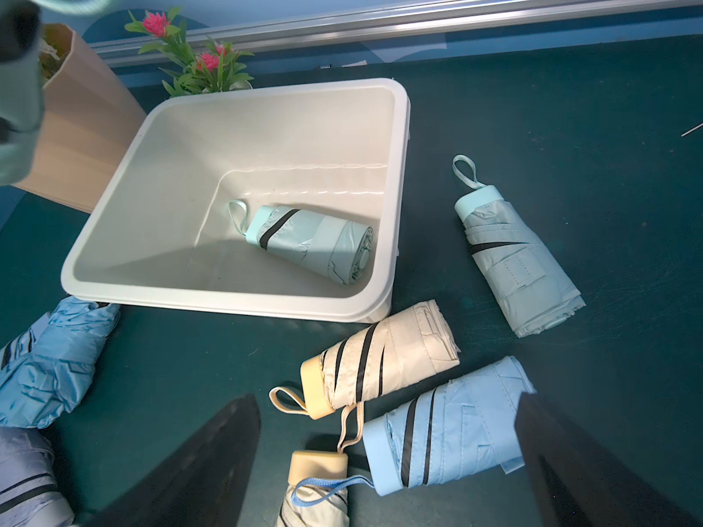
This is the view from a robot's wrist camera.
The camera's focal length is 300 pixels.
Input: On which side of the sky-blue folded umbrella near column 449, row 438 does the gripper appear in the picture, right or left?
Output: left
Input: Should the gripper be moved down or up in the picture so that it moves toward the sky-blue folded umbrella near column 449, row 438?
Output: down
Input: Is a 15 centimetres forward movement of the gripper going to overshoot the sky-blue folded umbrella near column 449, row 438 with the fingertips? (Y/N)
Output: Y
